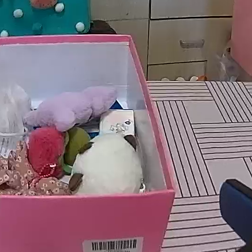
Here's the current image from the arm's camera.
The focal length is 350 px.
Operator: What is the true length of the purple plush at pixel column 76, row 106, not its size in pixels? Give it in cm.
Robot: About 12.1 cm.
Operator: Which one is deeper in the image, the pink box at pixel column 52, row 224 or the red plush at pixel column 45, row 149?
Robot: The red plush.
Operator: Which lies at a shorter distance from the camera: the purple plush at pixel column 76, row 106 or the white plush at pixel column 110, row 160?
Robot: The white plush.
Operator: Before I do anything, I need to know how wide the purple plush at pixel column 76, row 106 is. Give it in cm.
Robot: About 4.1 cm.
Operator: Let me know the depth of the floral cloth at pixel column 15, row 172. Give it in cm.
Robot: About 34.3 cm.
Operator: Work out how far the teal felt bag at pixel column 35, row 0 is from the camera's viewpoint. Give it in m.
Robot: About 0.914 m.
